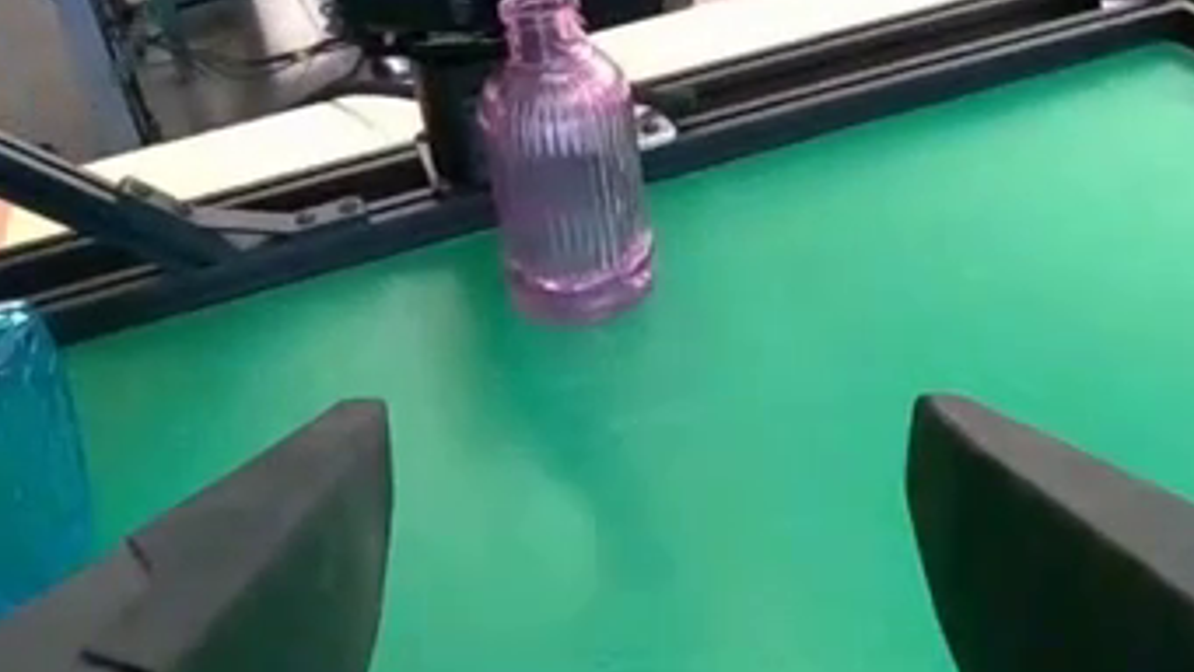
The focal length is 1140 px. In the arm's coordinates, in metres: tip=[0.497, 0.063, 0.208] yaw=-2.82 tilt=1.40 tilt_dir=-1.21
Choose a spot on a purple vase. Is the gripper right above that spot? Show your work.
Purple vase: at (572, 162)
Going straight down, the gripper lands: below the picture
Gap right in the picture: about -0.020 m
Gap up in the picture: about 0.302 m
Picture right, in the arm's axes = (cos(yaw), sin(yaw)) = (cos(-2.82), sin(-2.82)) = (-0.949, -0.316)
Picture up, in the arm's axes = (-sin(yaw), cos(yaw)) = (0.316, -0.949)
Move = gap right * picture right + gap up * picture up = -0.020 * (-0.949, -0.316) + 0.302 * (0.316, -0.949) = (0.114, -0.280) m
New position = tip + move = (0.497, 0.063) + (0.114, -0.280) = (0.611, -0.217) m
Length of the move = sqrt(0.114^2 + (-0.280)^2) = 0.302 m
Lined up (within 0.02 m)? 0.302 >= 0.02, so no
